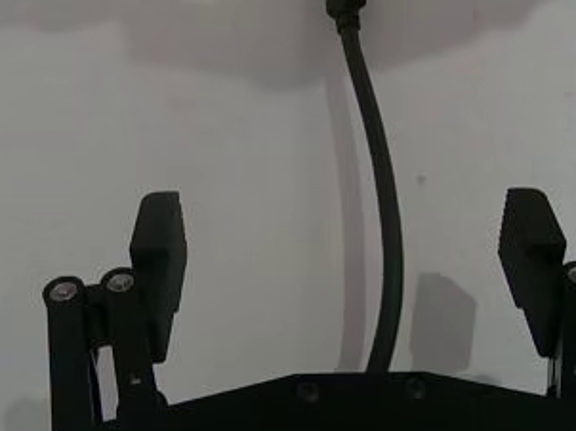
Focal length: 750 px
> Distance of the spot at pixel <164, 205> relative to the spot at pixel <458, 46>? Report lengths in centimetres. Digits only.
12.6
> Can you tell how far the spot at pixel <329, 252> is from the camera? Report lengths in centimetres. Digits only.
22.7
> Camera distance of the spot at pixel <458, 46>? Report lengths in centimetres. Digits only.
24.6
> I'm trying to tell which is farther from the camera, the spot at pixel <119, 327> or the spot at pixel <164, 205>.
spot at pixel <164, 205>
> Estimate the camera's range to the spot at pixel <12, 267>. Report lengths in centimetres. Digits only.
22.6
